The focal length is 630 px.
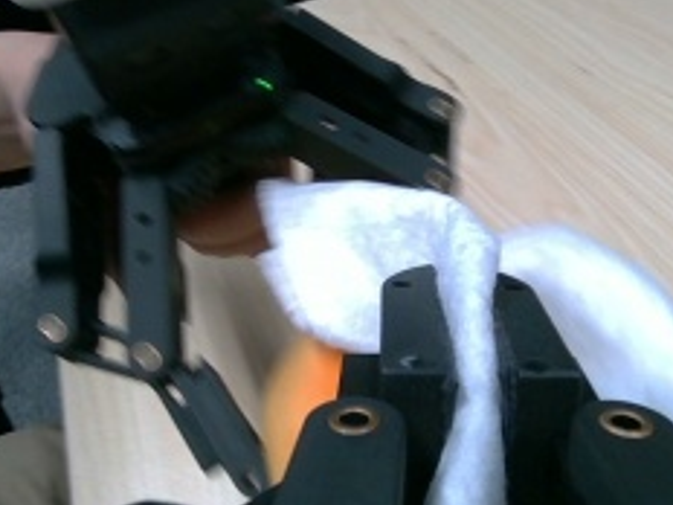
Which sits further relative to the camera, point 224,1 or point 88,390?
point 88,390

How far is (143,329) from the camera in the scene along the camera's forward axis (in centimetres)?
14.5

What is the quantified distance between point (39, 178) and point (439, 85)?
1.027 feet

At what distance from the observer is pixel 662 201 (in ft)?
1.008

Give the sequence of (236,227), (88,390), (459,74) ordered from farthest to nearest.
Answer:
(459,74) → (88,390) → (236,227)

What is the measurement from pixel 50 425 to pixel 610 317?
14.75 inches

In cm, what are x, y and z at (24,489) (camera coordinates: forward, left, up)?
(34.3, 16.5, -12.6)

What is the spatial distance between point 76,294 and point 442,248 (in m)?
0.086

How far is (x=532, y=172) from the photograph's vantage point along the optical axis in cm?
33.9

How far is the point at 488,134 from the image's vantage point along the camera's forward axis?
370 mm

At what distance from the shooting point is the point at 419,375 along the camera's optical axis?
0.073 meters

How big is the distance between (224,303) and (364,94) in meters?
0.161

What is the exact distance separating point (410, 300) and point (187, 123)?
87 millimetres

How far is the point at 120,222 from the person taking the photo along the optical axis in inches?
6.82

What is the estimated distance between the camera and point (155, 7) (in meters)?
0.123

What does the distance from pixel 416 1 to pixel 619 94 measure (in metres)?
0.207

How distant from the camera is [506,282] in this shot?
0.322 feet

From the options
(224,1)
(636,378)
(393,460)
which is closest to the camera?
(393,460)

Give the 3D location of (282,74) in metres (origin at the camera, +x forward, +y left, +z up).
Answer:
(0.163, 0.013, 0.045)

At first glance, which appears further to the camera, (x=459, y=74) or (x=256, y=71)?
(x=459, y=74)

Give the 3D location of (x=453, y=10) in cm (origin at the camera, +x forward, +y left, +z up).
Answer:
(49.8, -9.4, 19.1)

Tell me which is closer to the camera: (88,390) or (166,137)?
(166,137)

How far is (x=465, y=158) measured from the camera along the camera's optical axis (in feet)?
1.171
